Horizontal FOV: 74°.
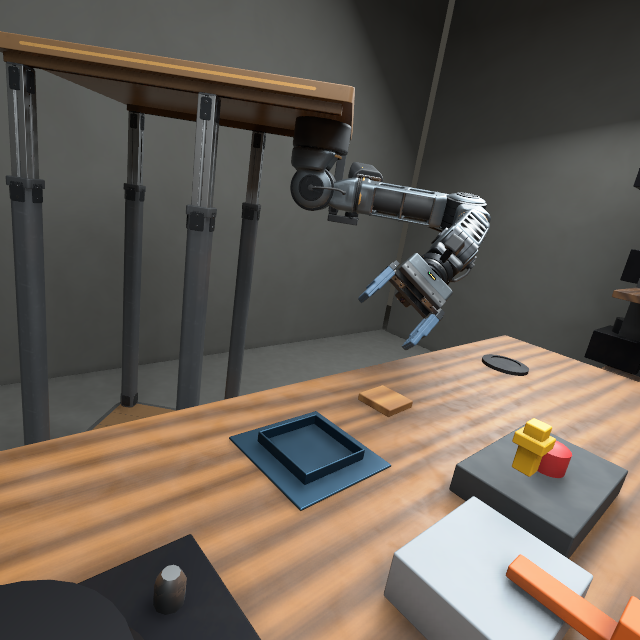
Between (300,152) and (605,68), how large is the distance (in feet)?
7.575

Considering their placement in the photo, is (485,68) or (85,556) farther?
(485,68)

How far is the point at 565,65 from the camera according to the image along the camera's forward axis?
2.508m

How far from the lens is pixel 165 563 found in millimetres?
334

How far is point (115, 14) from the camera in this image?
1.780m

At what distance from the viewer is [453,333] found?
10.517ft

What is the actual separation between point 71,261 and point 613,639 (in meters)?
2.213

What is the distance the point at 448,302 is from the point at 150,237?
215.3cm

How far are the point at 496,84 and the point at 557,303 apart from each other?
59.71 inches

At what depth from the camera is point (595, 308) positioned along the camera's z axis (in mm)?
2493

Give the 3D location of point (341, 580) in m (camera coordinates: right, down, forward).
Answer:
(0.020, 0.242, 0.390)

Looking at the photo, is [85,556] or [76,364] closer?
[85,556]

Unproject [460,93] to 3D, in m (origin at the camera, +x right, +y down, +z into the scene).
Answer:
(1.006, -1.622, 3.010)

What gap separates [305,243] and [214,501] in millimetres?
2495

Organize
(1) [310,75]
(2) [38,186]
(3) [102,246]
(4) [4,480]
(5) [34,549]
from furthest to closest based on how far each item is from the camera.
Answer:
(1) [310,75] > (3) [102,246] > (2) [38,186] > (4) [4,480] > (5) [34,549]

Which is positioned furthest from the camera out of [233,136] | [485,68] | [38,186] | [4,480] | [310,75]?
[485,68]

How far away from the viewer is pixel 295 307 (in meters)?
2.974

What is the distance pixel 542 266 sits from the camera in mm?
2694

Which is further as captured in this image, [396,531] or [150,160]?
[150,160]

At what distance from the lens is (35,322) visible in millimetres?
1036

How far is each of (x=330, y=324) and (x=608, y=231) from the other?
6.143 ft

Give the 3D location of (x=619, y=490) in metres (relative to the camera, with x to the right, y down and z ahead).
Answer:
(0.413, 0.235, 0.580)

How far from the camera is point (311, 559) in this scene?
407 mm
